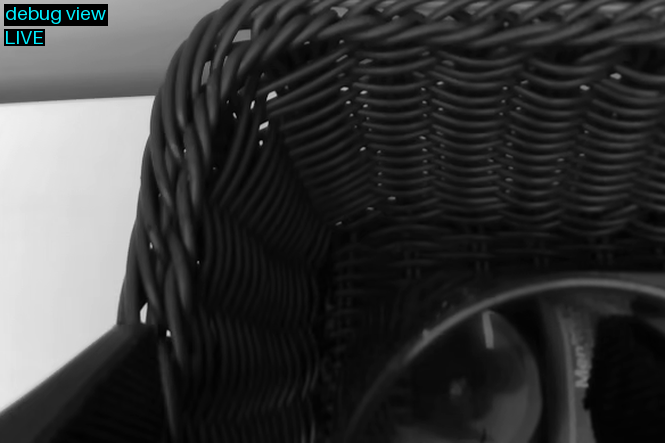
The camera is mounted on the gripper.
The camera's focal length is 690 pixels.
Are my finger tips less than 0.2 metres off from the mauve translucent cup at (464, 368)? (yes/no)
Yes
